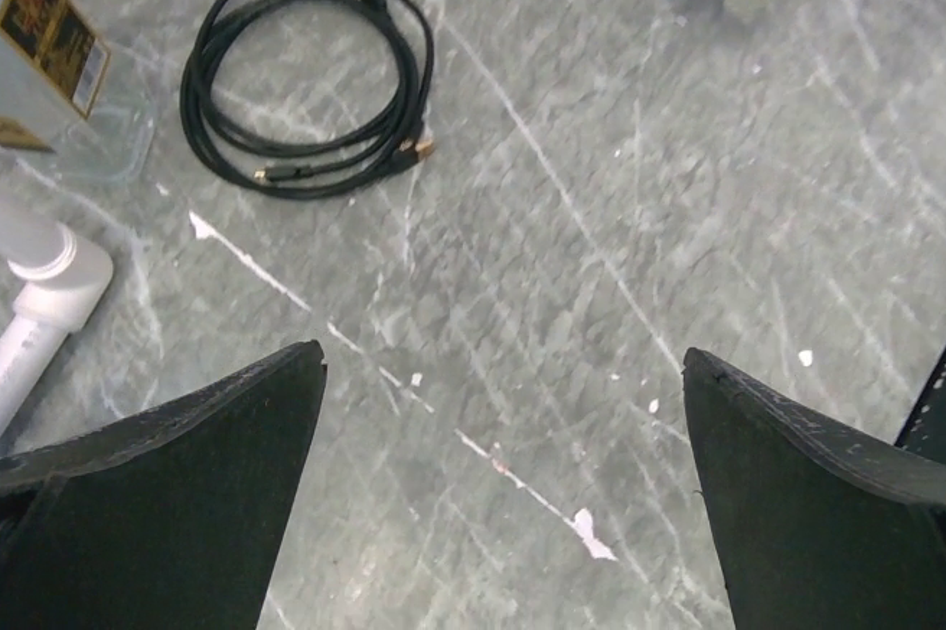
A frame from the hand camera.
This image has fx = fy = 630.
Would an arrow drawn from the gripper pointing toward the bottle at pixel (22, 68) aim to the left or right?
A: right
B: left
B
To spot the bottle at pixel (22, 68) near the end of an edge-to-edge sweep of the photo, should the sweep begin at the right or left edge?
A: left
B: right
B
